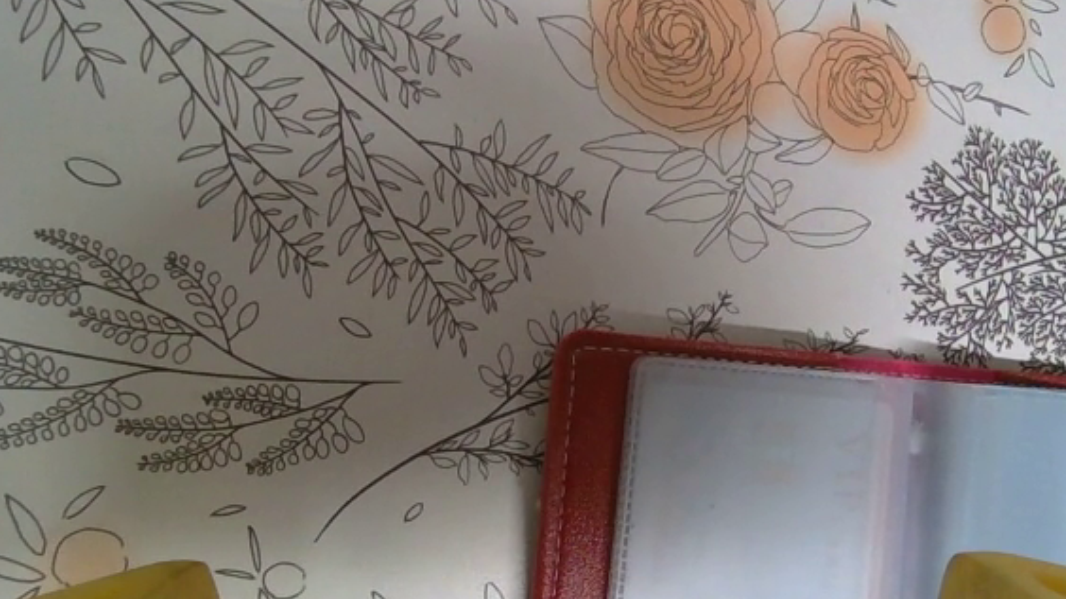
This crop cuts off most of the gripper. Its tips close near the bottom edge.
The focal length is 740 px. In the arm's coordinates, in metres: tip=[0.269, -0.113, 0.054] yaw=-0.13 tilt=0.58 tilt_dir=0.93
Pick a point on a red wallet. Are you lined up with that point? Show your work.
Red wallet: pixel (809, 565)
Where the gripper would land: (512, 519)
Error right in the image ≈ 0.057 m
Error up in the image ≈ -0.012 m
Image right, in the arm's axes = (cos(yaw), sin(yaw)) = (cos(-0.13), sin(-0.13)) = (0.992, -0.130)
Image up, in the arm's axes = (-sin(yaw), cos(yaw)) = (0.130, 0.992)
Move = error right * image right + error up * image up = 0.057 * (0.992, -0.130) + (-0.012) * (0.130, 0.992) = (0.055, -0.019) m
Goal = tip + move = (0.269, -0.113) + (0.055, -0.019) = (0.324, -0.132) m
Length of the move = sqrt(0.055^2 + (-0.019)^2) = 0.058 m
Lined up (within 0.02 m)? 0.058 >= 0.02, so no
